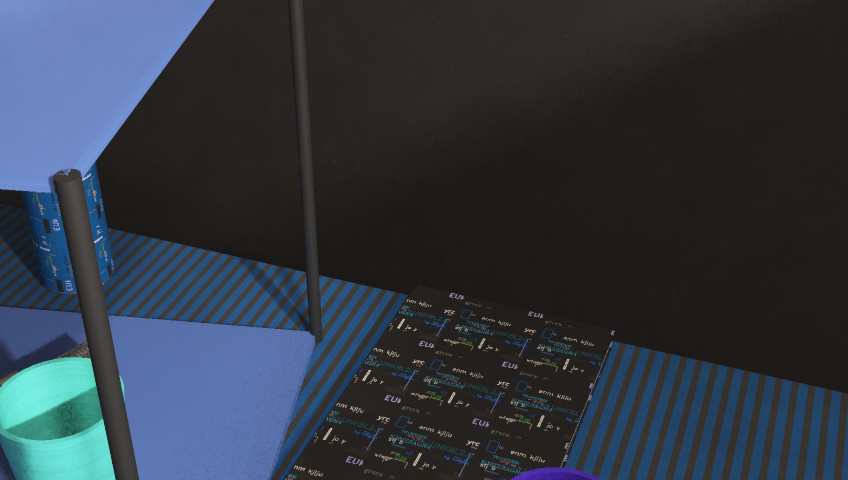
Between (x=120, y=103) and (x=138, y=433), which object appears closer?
(x=120, y=103)

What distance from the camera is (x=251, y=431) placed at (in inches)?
27.64

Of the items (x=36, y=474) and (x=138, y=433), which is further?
(x=138, y=433)

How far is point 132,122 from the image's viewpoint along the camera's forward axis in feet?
4.120

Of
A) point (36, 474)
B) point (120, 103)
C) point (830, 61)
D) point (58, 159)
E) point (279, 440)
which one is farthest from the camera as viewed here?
point (830, 61)

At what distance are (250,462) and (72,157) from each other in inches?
13.87

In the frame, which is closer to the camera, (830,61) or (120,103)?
(120,103)

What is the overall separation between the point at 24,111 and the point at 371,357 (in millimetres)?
396

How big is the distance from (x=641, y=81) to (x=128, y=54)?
665 millimetres

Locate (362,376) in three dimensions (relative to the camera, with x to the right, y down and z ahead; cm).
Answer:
(-4.0, 8.9, 73.9)

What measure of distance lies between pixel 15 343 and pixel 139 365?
9.2cm

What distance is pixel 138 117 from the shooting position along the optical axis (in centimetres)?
124.9

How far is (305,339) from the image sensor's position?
0.778 meters

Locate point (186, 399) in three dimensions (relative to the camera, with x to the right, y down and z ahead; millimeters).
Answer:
(-152, 102, 726)

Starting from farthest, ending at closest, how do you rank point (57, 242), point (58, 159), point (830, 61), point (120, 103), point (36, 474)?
point (830, 61), point (57, 242), point (36, 474), point (120, 103), point (58, 159)

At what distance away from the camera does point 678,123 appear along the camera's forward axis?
3.366 ft

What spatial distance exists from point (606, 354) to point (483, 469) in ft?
0.490

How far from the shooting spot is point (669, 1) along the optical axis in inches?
38.17

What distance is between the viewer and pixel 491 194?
1138 mm

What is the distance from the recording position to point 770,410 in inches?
28.73

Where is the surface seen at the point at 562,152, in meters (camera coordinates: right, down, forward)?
(0.133, -0.084, 1.084)

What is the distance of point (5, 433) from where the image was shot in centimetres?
55.4

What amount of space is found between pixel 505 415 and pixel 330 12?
52.6 cm
